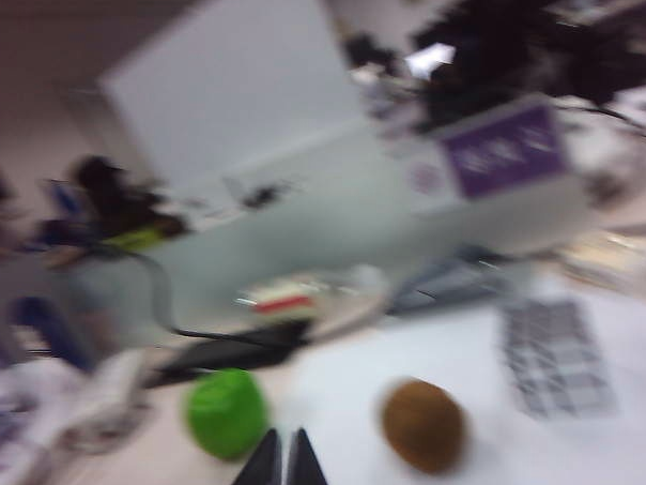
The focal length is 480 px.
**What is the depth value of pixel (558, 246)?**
approx. 56.3 cm

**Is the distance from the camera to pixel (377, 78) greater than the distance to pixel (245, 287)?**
yes

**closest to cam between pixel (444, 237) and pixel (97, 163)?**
pixel (444, 237)

